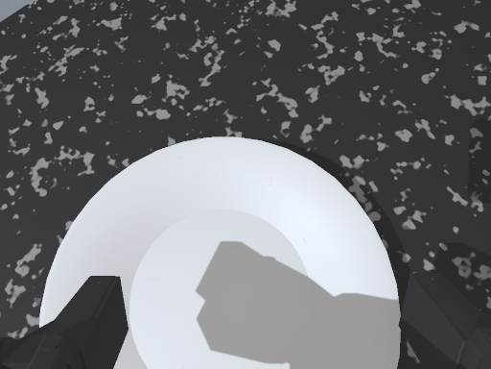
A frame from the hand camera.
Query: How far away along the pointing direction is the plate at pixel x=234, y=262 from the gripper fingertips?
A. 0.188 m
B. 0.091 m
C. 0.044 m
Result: C. 0.044 m
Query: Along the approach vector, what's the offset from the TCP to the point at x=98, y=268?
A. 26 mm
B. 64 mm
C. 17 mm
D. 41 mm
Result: D. 41 mm
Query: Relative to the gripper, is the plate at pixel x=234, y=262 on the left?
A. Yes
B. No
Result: A. Yes
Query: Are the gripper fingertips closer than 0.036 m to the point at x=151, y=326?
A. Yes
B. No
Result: B. No
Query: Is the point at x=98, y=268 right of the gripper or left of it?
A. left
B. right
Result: A. left
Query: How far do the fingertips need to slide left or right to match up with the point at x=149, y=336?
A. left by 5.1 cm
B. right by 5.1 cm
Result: A. left by 5.1 cm
